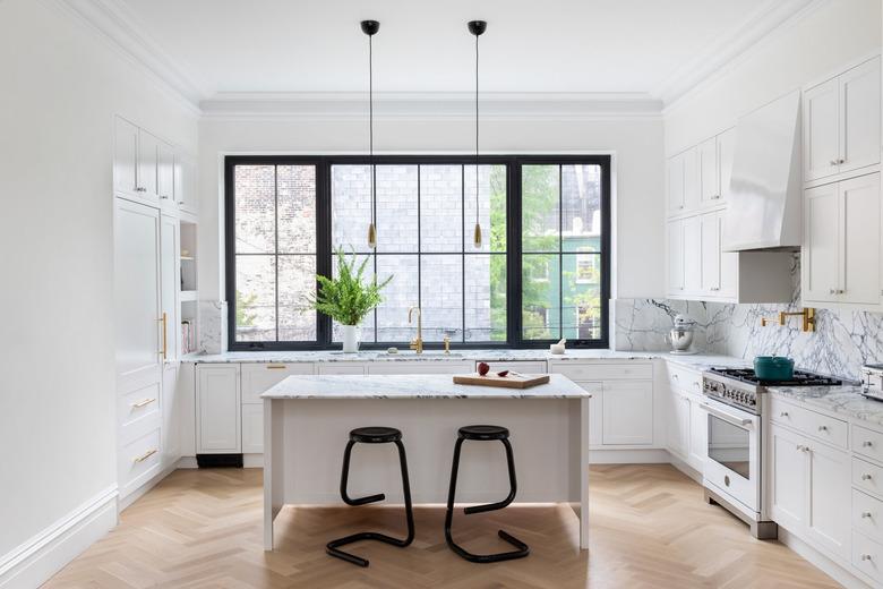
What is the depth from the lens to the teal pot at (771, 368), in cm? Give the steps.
Edges: (753, 368), (794, 369)
Real size parallel to the image plane ~ 24.2 cm
Size in pixels = sqrt((794 - 753)**2 + (369 - 368)**2) = 41 px
Focal length ~ 650 px
Distance = focal length * real size / size in pixels = 650 * 24.2 / 41 = 383.7 cm
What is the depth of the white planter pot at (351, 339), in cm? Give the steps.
Edges: (350, 325), (350, 353)
Real size parallel to the image plane ~ 25.1 cm
Size in pixels = 353 - 325 = 28 px
Distance = focal length * real size / size in pixels = 650 * 25.1 / 28 = 582.7 cm
